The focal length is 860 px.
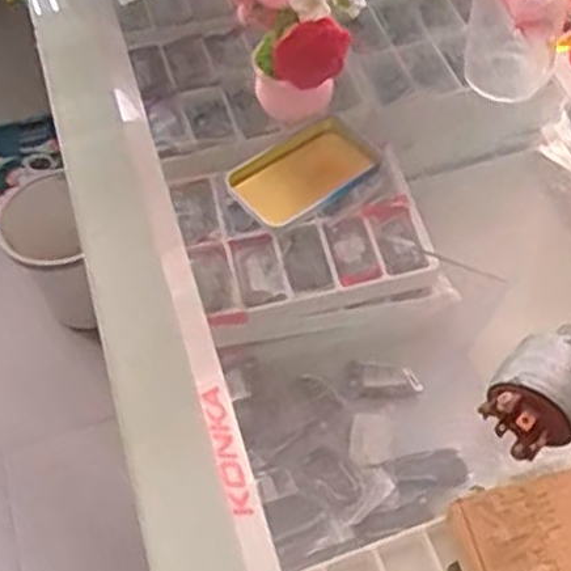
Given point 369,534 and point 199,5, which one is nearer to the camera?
point 369,534

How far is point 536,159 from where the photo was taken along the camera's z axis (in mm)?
977

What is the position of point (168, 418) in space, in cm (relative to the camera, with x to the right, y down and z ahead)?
(-6.9, 7.9, 52.8)

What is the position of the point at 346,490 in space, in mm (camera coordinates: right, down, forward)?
(54, 181, 766)

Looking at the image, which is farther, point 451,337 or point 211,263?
point 451,337

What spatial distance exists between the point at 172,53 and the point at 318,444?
44.9 cm

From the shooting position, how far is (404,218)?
84.1 centimetres

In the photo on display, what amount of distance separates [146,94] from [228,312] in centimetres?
25.7

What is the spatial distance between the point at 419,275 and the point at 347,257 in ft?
0.229

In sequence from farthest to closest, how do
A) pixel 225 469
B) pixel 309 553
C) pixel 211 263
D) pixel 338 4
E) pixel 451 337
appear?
pixel 451 337, pixel 211 263, pixel 309 553, pixel 338 4, pixel 225 469

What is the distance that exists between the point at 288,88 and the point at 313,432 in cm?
33.3

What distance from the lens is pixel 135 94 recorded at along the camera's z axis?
0.853m

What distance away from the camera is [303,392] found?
83.4 cm

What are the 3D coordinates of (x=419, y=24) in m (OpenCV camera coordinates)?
(0.152, -0.297, 0.966)

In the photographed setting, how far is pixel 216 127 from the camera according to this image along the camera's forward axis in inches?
35.45

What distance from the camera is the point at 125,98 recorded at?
84.9 cm

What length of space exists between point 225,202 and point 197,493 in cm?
41.2

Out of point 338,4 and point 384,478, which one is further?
point 384,478

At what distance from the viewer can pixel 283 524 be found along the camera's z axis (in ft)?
2.471

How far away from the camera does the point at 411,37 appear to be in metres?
0.966

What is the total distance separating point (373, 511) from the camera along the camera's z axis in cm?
74.9

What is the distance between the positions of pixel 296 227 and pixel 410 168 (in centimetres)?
20.6

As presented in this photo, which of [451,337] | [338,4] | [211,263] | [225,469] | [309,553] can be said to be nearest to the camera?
[225,469]
